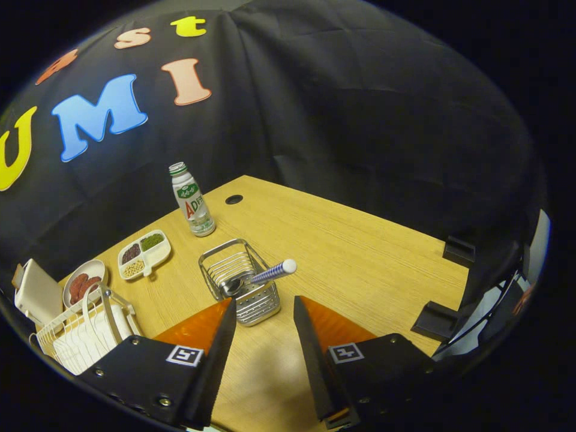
Operator: Compare the depth of the counter at (356,264) and the basket at (238,286). Which is farther? Answer in JSON.
Robot: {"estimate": "counter"}
Operator: What's the camera depth reading for the bottle at (191,200) in centimeters? Answer in JSON.
Robot: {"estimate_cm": 36.8}
Operator: So how far away from us is the sectioned dish at (144,254) in this picture in centimeters? Answer in JSON.
Robot: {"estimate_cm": 36.0}
Operator: Determine whether the surface at (366,180) is positioned at a distance of less than 40 cm from the camera. Answer in JSON.
Robot: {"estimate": false}
Operator: What is the distance between the camera and the surface at (179,167) in centimeters? Answer in JSON.
Robot: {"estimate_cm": 33.8}
Operator: Please report the distance between the lens and the surface at (283,308). Use centimeters. Answer in JSON.
Robot: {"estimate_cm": 25.4}
Operator: camera to the surface at (126,149) distance pls
Use centimeters. Answer in JSON.
Robot: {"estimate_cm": 49.2}
Operator: Work out how far the surface at (366,180) is from the counter at (356,264). Use centimeters. Answer in JSON.
Robot: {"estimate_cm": 53.1}
